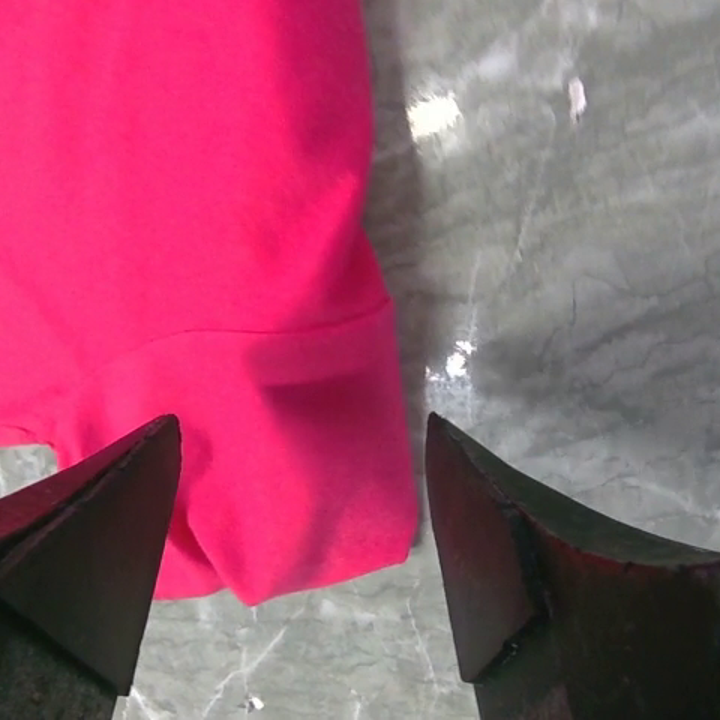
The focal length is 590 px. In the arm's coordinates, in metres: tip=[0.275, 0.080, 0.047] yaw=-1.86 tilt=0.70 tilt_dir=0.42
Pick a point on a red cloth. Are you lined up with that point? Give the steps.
Red cloth: pixel (96, 201)
Where the gripper would land if it went straight down: (341, 397)
Error right in the image ≈ -0.096 m
Error up in the image ≈ 0.050 m
Image right, in the arm's axes = (cos(yaw), sin(yaw)) = (cos(-1.86), sin(-1.86)) = (-0.285, -0.958)
Image up, in the arm's axes = (-sin(yaw), cos(yaw)) = (0.958, -0.285)
Move = error right × image right + error up × image up = -0.096 × (-0.285, -0.958) + 0.050 × (0.958, -0.285) = (0.075, 0.078) m
Target = tip + move = (0.275, 0.080) + (0.075, 0.078) = (0.350, 0.158) m
Distance to move = √(0.075² + 0.078²) = 0.108 m
Lined up (within 0.02 m)? 0.108 ≥ 0.02, so no
